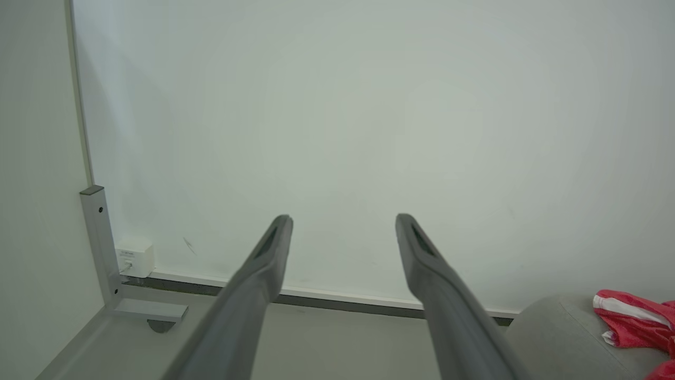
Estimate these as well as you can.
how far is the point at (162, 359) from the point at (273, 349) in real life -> ~26.5 cm
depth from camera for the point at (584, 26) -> ~55.6 cm
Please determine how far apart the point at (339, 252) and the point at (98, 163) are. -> ~68.4 cm
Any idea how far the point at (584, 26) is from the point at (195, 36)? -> ~88.8 cm
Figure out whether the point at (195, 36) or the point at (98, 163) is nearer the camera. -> The point at (195, 36)
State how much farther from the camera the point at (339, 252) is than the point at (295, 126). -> ~14.5 cm
